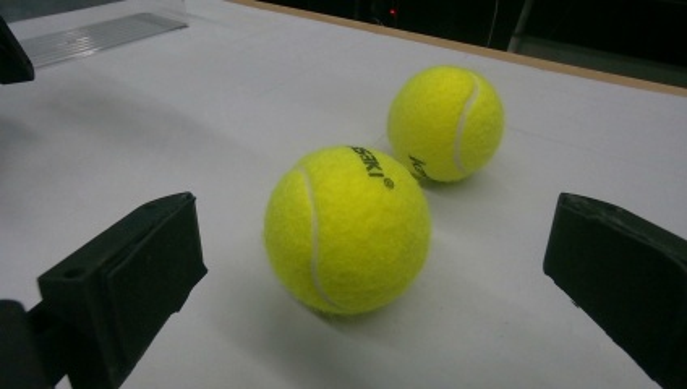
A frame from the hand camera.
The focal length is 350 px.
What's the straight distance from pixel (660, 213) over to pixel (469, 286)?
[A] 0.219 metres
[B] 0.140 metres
[B] 0.140 metres
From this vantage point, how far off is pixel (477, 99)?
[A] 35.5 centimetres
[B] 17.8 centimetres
[B] 17.8 centimetres
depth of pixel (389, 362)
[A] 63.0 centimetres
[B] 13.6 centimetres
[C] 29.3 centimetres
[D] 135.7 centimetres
[B] 13.6 centimetres
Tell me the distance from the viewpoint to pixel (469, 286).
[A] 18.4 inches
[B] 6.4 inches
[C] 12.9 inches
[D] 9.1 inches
[B] 6.4 inches
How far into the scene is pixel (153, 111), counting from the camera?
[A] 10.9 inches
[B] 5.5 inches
[A] 10.9 inches
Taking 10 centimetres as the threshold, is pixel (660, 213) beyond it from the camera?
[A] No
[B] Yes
[B] Yes
